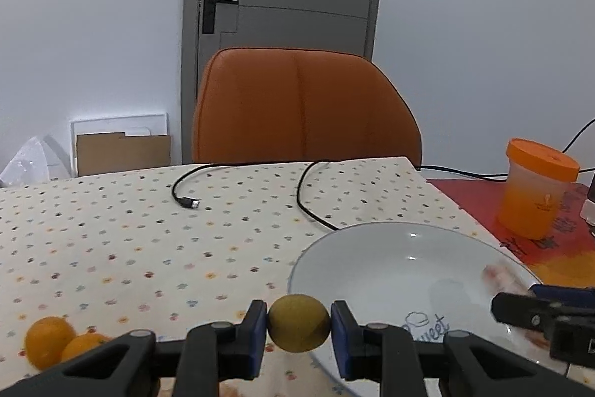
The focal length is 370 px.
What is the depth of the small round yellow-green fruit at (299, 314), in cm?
15.3
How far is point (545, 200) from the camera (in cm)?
38.2
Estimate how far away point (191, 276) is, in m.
0.293
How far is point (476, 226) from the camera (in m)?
0.409
